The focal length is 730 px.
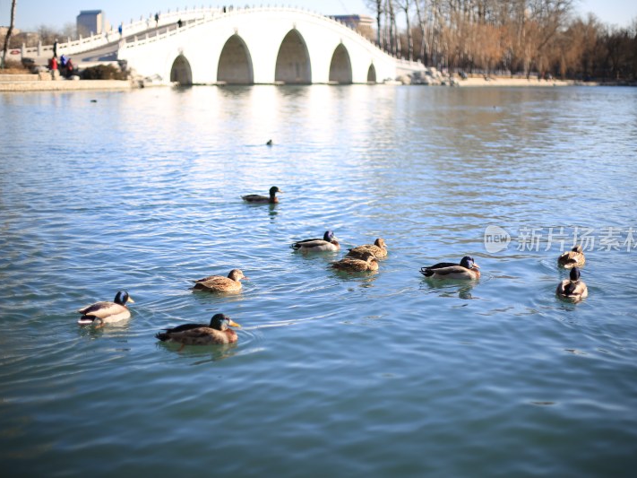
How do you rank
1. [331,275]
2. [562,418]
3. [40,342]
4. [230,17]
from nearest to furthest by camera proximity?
1. [562,418]
2. [40,342]
3. [331,275]
4. [230,17]

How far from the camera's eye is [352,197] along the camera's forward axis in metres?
13.4

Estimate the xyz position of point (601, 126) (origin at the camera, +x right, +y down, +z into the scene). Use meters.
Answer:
(11.27, -4.49, 29.05)

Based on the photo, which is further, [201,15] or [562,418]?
[201,15]

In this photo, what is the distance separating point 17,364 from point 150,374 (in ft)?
3.59

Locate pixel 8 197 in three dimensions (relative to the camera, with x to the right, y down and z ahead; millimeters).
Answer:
(-5344, -710, 12660)

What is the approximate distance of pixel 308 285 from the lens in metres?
8.03

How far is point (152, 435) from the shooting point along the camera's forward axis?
475 cm

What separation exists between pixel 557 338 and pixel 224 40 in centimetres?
6517

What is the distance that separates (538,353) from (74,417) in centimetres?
370

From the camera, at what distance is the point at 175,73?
70487 millimetres

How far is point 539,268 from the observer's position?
8.84 m

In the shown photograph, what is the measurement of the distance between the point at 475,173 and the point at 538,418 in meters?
11.8

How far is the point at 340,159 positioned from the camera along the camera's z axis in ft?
61.6

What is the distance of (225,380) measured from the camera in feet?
18.4

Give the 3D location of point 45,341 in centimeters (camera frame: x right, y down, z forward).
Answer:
(-234, 88, 629)

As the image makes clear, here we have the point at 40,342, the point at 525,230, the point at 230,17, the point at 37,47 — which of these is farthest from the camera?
the point at 230,17

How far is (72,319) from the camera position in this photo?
6843 millimetres

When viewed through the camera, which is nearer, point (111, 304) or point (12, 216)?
point (111, 304)

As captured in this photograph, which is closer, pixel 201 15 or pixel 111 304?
pixel 111 304

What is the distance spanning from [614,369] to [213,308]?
12.0ft

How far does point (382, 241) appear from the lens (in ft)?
30.3

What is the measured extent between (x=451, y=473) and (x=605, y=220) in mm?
8188
